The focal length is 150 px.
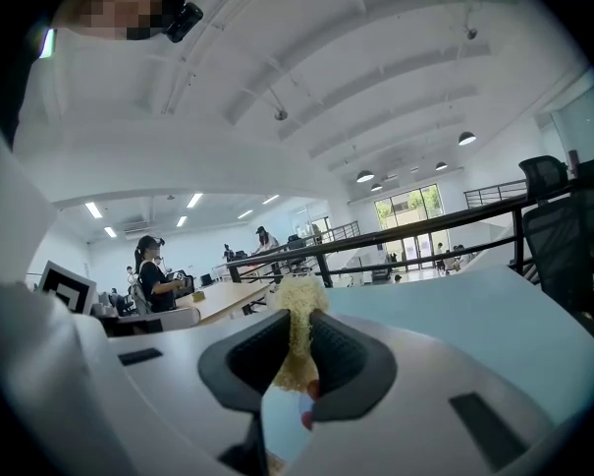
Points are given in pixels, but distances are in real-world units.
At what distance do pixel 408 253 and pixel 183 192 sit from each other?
303.41 inches

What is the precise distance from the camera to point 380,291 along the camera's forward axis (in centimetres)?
66.6

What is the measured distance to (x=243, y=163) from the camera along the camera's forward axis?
8.514 feet

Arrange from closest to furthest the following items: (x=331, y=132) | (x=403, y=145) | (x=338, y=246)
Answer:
(x=338, y=246)
(x=331, y=132)
(x=403, y=145)

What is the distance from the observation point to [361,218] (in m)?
6.335

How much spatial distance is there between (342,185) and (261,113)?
16.678ft

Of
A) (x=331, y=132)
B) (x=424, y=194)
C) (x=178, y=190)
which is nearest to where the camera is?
(x=178, y=190)

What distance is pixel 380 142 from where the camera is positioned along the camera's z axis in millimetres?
4112

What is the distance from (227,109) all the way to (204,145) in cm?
87.6

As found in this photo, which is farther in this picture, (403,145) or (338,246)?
(403,145)

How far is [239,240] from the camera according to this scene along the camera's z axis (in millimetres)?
6134

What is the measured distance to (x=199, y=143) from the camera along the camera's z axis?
73.62 inches

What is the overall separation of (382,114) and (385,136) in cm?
101.3

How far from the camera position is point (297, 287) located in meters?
0.111

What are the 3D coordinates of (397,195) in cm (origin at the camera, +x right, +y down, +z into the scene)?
(447.8, -190.4, 568.1)

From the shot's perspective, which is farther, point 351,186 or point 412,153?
point 351,186

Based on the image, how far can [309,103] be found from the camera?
2485mm

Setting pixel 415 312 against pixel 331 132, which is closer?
pixel 415 312

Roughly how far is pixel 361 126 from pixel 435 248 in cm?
546.3

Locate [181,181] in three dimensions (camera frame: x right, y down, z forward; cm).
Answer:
(-155.7, -74.8, 161.3)

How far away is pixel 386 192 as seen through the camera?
5.805 meters

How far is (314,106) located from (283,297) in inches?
152.76

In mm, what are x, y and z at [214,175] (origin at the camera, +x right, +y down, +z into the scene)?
(-1307, -980, 2057)
